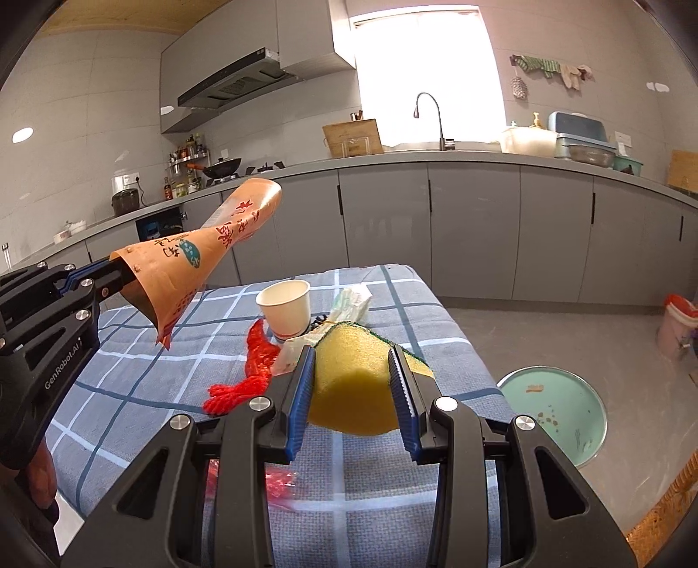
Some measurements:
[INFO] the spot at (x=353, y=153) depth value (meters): 1.55
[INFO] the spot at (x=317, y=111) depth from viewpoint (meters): 1.62
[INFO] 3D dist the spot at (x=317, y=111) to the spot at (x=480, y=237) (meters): 1.40
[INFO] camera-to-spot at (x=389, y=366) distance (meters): 0.11
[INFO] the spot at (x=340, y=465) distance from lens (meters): 0.20
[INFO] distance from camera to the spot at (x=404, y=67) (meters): 1.30
